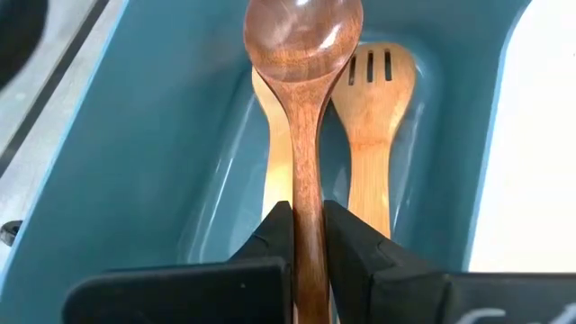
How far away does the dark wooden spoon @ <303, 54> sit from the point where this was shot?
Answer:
0.127 m, roughly.
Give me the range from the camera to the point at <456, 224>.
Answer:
The depth is 0.142 m.
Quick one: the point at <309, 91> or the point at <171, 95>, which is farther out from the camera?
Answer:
Looks like the point at <171, 95>.
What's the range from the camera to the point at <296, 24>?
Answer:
That's 0.129 m.
